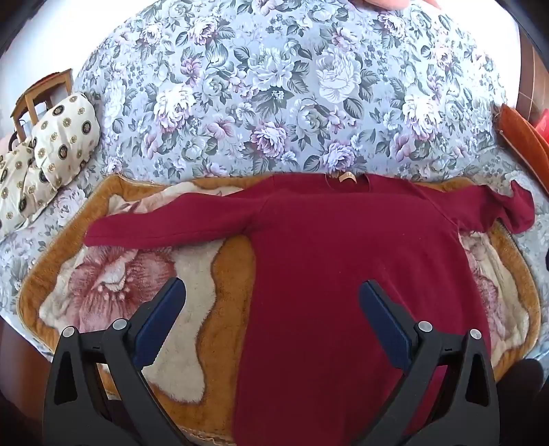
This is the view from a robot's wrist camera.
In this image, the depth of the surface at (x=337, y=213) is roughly 31 centimetres.
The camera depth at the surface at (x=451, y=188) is 39 centimetres.
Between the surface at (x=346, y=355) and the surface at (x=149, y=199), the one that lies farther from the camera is the surface at (x=149, y=199).
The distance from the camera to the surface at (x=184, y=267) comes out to 28 centimetres.
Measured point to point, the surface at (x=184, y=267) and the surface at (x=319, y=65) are 48 centimetres apart.
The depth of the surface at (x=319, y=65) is 36 centimetres.
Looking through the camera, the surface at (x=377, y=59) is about 33 centimetres away.
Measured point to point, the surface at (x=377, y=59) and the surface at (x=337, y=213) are 39 centimetres apart.
